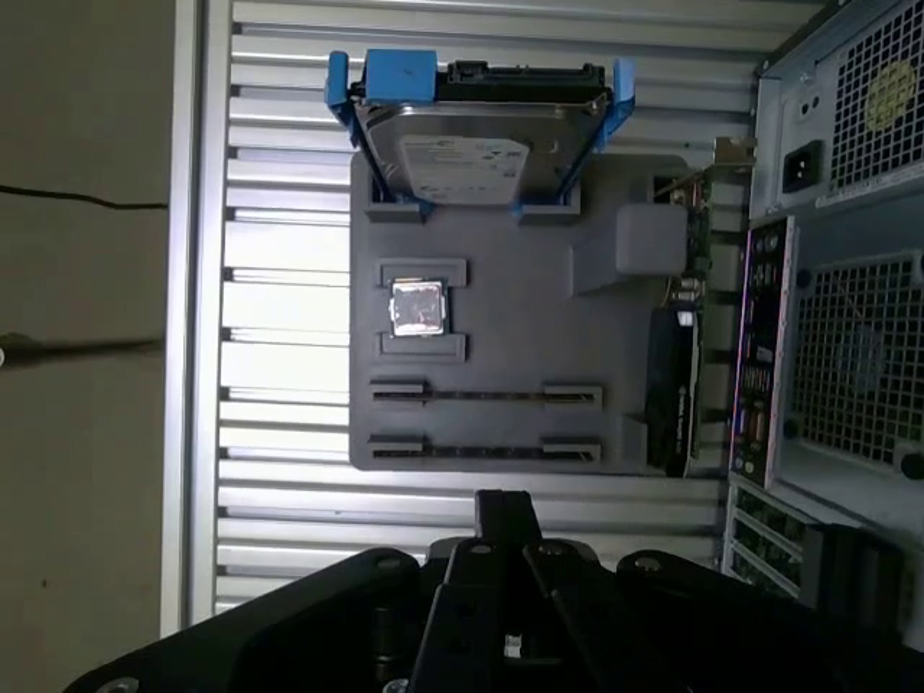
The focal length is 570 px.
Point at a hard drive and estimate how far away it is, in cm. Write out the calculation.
Pixel: (467, 133)
Edges: (344, 123), (609, 137)
Apparent span = √((609 - 344)² + (137 - 123)²) = 265 px
Actual span ≈ 11.3 cm
Distance from the camera = focal length × actual span / apparent span = 570 × 11.3 / 265 = 24.3 cm
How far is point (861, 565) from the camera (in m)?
0.238
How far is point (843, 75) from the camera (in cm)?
30.2
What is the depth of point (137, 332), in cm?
116.4
